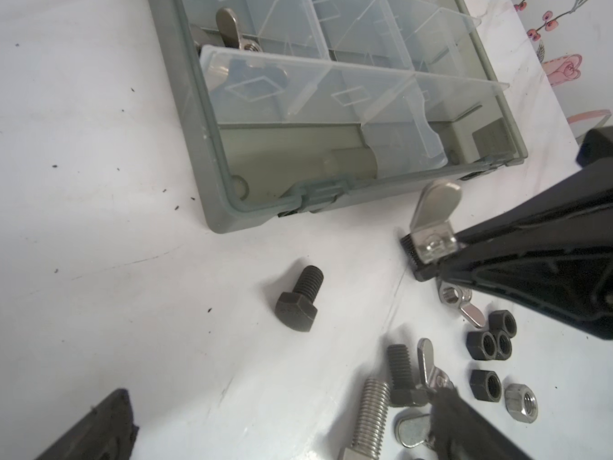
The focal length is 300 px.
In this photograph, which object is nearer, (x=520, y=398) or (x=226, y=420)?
(x=226, y=420)

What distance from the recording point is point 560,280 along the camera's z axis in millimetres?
157

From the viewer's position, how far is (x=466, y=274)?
0.16m

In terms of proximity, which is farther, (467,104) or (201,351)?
(467,104)

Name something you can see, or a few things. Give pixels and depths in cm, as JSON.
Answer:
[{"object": "silver wing nut", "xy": [434, 218], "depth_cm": 14.4}, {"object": "box", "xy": [220, 180], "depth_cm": 12.9}]

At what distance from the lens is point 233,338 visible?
15.8 centimetres

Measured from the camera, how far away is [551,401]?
303 millimetres

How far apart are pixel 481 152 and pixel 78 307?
355mm

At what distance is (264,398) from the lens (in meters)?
0.16

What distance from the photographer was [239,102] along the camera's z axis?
0.552 ft

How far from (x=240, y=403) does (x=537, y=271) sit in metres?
0.16

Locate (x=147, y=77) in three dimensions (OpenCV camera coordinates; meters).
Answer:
(-0.092, -0.082, 0.170)

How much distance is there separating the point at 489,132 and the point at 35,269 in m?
0.37

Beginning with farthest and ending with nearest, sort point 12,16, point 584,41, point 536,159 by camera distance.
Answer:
point 584,41 → point 536,159 → point 12,16

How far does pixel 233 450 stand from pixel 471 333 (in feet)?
0.68

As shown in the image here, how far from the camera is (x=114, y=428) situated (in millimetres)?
80

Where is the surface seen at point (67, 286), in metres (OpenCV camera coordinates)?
(-0.105, 0.023, 0.125)

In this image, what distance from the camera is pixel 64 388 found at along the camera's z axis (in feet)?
0.38
